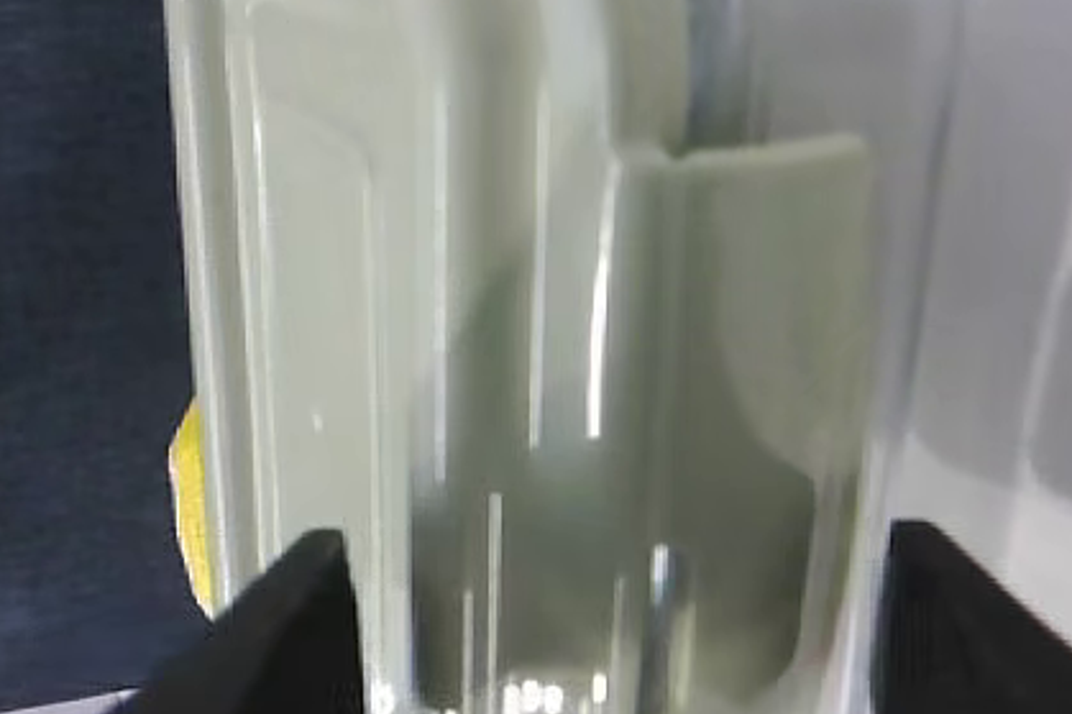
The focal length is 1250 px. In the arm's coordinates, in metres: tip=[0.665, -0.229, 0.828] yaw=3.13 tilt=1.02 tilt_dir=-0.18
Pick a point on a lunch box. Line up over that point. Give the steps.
Lunch box: at (541, 423)
Going straight down, the gripper lands at: (607, 610)
Offset right in the image ≈ 0.008 m, after correcting for the viewing angle (in raw pixels, the point is left of the landing spot)
Offset up in the image ≈ 0.024 m
Image right, in the arm's axes = (cos(yaw), sin(yaw)) = (cos(3.13), sin(3.13)) = (-1.000, 0.012)
Image up, in the arm's axes = (-sin(yaw), cos(yaw)) = (-0.012, -1.000)
Move = offset right * image right + offset up * image up = 0.008 * (-1.000, 0.012) + 0.024 * (-0.012, -1.000) = (-0.008, -0.024) m
Target = tip + move = (0.665, -0.229) + (-0.008, -0.024) = (0.657, -0.253) m
Distance to move = sqrt((-0.008)^2 + (-0.024)^2) = 0.025 m
Lined up already (within 0.02 m)? 0.025 >= 0.02, so no
